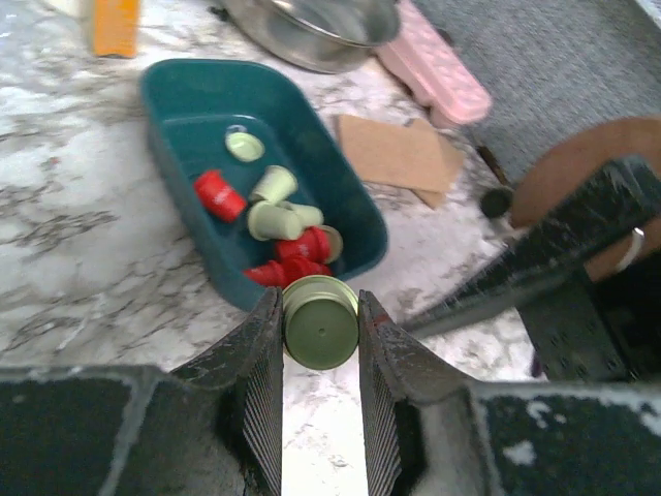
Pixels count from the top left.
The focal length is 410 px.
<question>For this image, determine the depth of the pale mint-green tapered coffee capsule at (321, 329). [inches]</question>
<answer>Depth: 5.1 in.</answer>
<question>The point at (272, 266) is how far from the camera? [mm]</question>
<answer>Roughly 333 mm.</answer>
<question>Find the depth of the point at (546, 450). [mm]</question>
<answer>About 31 mm from the camera.</answer>
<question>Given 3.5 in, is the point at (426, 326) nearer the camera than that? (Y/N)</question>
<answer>N.</answer>
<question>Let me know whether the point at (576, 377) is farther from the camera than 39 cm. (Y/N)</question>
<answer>N.</answer>
